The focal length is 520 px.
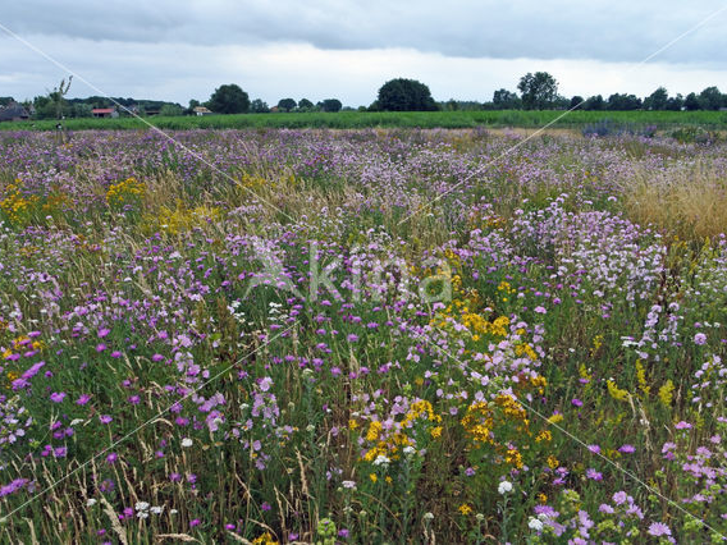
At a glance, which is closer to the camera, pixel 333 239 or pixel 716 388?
pixel 716 388

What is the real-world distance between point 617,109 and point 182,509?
49112mm

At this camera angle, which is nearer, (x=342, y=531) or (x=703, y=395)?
(x=342, y=531)

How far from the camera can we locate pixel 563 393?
12.3ft

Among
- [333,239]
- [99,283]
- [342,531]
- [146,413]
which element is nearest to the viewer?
[342,531]

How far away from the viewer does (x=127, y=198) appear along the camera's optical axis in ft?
25.6

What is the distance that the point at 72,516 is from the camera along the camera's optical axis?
8.01 feet

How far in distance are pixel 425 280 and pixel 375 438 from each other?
2179 mm

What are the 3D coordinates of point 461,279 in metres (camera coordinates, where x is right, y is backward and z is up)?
(0.94, -5.05, -0.07)

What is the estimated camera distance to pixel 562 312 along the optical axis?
4425mm

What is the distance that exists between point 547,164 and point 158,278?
323 inches

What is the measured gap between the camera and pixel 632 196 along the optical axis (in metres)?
7.59

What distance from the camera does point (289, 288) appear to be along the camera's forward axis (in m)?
4.34

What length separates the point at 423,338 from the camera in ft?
11.3

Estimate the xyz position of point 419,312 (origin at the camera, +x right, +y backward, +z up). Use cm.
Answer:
(42, -394, -30)

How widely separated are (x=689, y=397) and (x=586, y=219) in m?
2.97

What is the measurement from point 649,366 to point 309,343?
8.61ft

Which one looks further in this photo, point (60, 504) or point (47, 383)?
point (47, 383)

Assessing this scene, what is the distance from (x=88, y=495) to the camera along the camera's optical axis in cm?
281

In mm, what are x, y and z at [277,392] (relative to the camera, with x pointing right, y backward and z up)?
(-528, -3188, -730)

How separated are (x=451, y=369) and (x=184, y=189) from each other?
7.05m

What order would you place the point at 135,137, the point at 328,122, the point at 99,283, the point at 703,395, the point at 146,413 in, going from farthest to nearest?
the point at 328,122 → the point at 135,137 → the point at 99,283 → the point at 703,395 → the point at 146,413

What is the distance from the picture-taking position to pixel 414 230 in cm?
625
